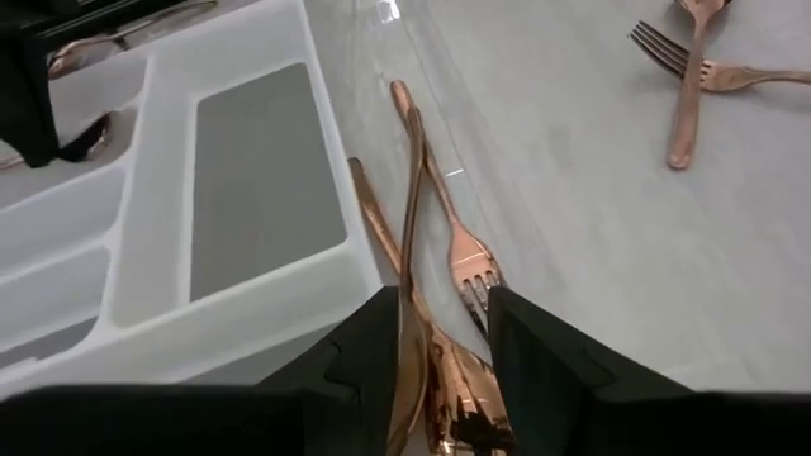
After exchanging the two side halves of this picture, would the left half contain the spoon @ [686, 132]?
(a) no
(b) yes
=> b
In a 1x2 grid whose cells are indexed by increasing x, which cell contains the spoon @ [686, 132], column 0 or column 1?
(a) column 0
(b) column 1
=> b
